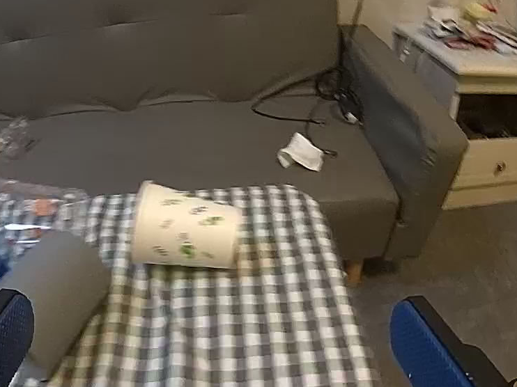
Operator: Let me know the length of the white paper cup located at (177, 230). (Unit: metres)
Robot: around 0.083 metres
